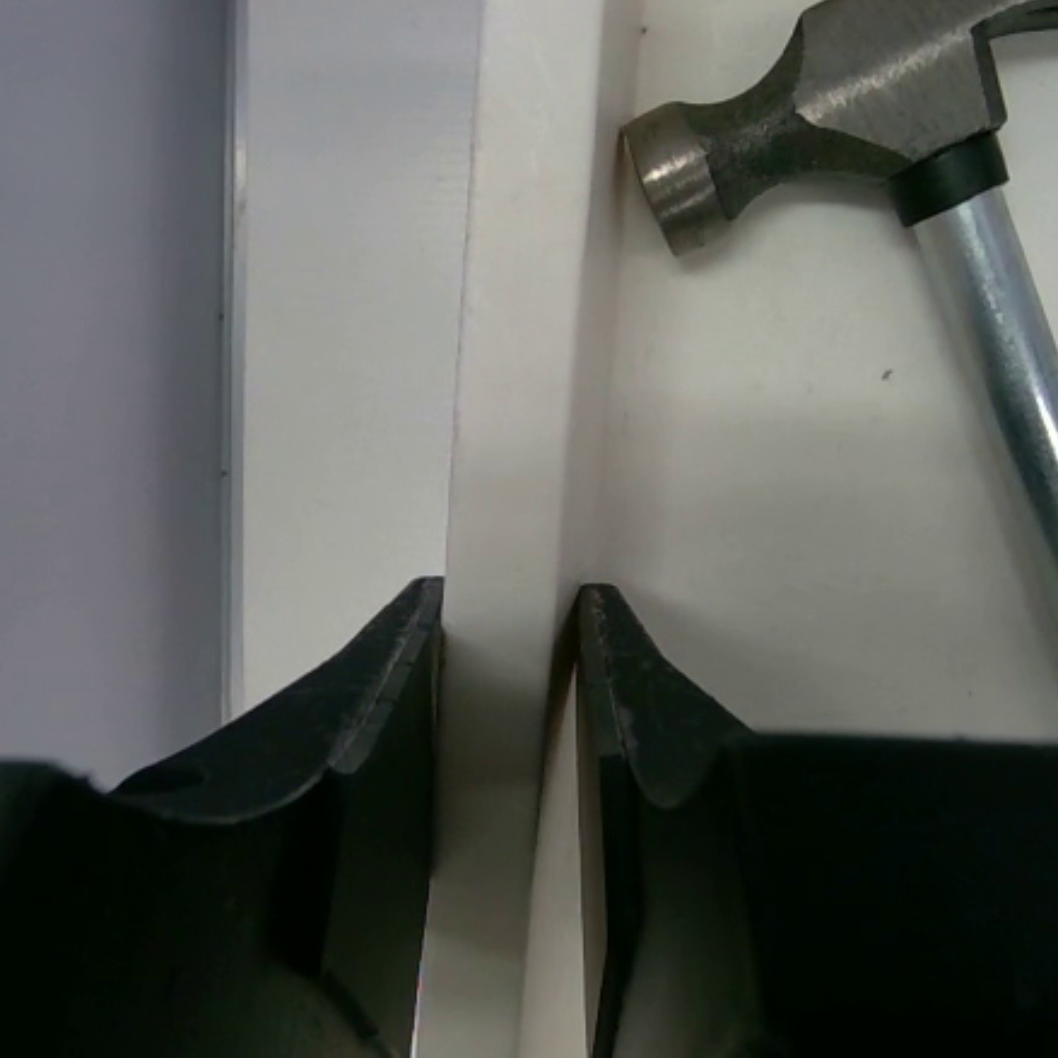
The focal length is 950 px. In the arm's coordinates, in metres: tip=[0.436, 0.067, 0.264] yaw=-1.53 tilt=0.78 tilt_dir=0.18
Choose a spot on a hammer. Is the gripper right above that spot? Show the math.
Hammer: pixel (880, 92)
Spot straight below the gripper: (505, 602)
Error right in the picture ≈ 0.051 m
Error up in the picture ≈ 0.071 m
Picture right, in the arm's axes = (cos(yaw), sin(yaw)) = (cos(-1.53), sin(-1.53)) = (0.041, -0.999)
Picture up, in the arm's axes = (-sin(yaw), cos(yaw)) = (0.999, 0.041)
Move = error right × picture right + error up × picture up = 0.051 × (0.041, -0.999) + 0.071 × (0.999, 0.041) = (0.073, -0.048) m
New position = tip + move = (0.436, 0.067) + (0.073, -0.048) = (0.509, 0.019) m
Length of the move = √(0.073² + (-0.048)²) = 0.087 m
Lined up (within 0.02 m)? 0.087 ≥ 0.02, so no
